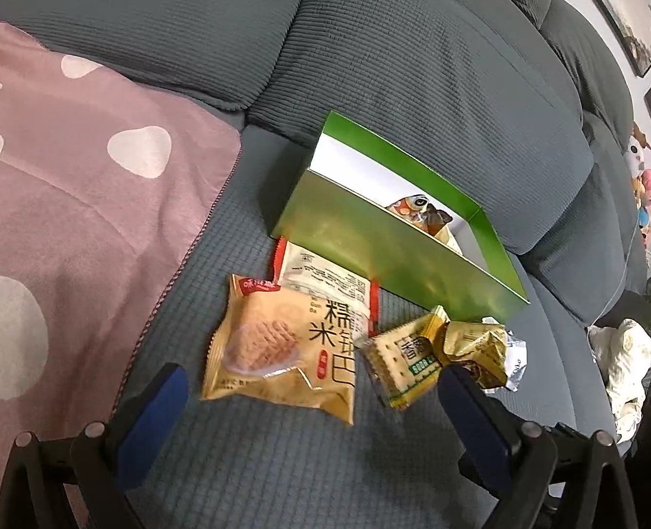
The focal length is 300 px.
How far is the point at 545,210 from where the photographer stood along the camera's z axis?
0.507m

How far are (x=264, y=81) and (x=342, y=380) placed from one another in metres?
0.402

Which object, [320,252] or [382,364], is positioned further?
[320,252]

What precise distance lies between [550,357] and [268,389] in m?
0.520

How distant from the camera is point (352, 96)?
1.193 feet

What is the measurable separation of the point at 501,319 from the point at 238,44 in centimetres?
45.8

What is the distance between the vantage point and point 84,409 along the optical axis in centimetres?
10.5

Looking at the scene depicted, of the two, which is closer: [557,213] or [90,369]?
[90,369]

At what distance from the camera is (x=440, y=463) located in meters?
0.178

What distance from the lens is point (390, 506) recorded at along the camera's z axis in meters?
0.141

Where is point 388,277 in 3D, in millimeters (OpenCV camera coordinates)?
(56, 12, 260)

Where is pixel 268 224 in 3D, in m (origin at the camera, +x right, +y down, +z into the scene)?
(-0.050, -0.036, 0.258)

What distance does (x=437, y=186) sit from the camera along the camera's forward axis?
1.303 ft

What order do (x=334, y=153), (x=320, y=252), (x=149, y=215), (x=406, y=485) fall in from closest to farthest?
(x=406, y=485) < (x=149, y=215) < (x=320, y=252) < (x=334, y=153)

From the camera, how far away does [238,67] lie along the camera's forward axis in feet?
1.052

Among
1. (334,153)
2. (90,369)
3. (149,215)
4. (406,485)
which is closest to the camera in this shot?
(90,369)

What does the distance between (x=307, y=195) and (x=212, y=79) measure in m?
0.252

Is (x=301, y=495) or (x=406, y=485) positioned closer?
(x=301, y=495)

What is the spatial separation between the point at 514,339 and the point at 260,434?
25.9 cm

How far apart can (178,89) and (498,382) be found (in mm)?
475

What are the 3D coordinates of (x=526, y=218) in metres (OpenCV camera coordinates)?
(0.416, -0.100, 0.515)

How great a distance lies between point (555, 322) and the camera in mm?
562

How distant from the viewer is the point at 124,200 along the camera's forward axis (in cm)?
18.7
